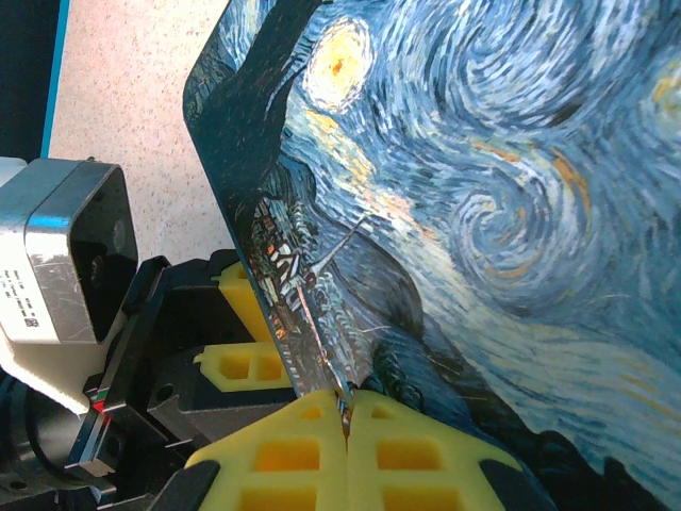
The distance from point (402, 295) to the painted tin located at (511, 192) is 3.0 cm.
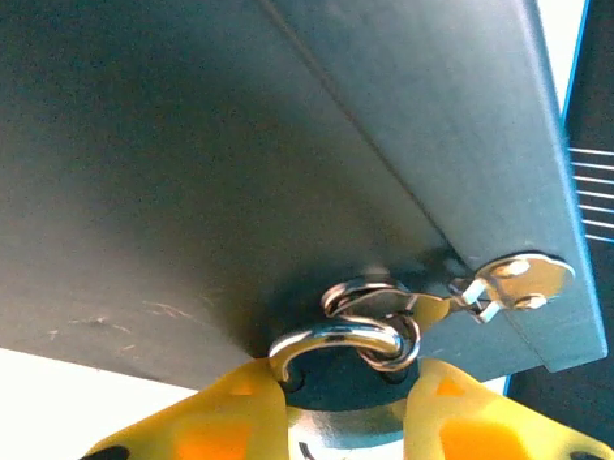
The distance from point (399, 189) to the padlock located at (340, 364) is 4.3 cm.
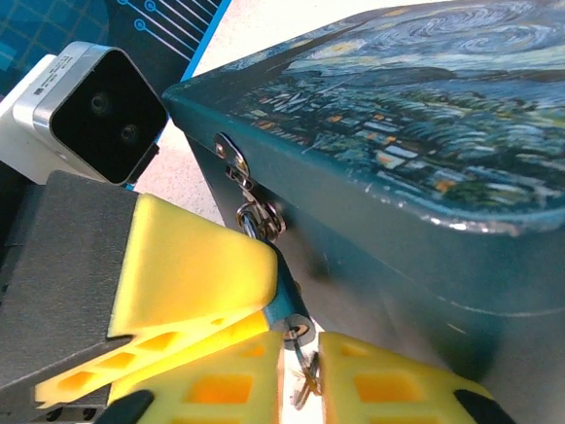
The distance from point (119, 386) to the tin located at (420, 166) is 10.3 cm.
